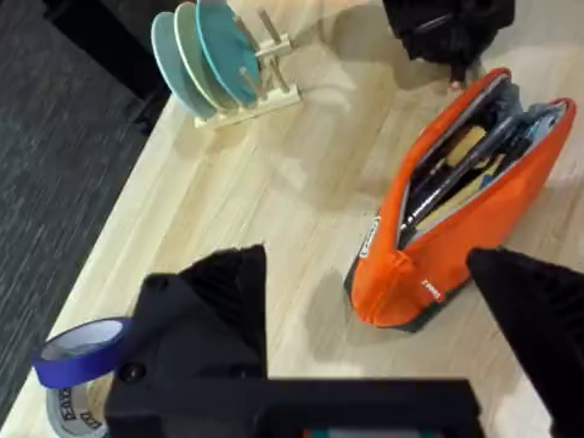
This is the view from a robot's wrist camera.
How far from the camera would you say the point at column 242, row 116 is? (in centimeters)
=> 50.2 centimeters
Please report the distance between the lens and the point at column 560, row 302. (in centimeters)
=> 13.1 centimeters
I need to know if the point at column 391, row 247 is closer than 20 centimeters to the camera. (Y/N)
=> N
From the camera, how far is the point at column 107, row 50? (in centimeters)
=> 135.6 centimeters
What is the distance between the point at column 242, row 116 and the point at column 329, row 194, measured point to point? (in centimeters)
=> 14.0 centimeters
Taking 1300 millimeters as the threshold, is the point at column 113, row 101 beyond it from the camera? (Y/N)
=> Y
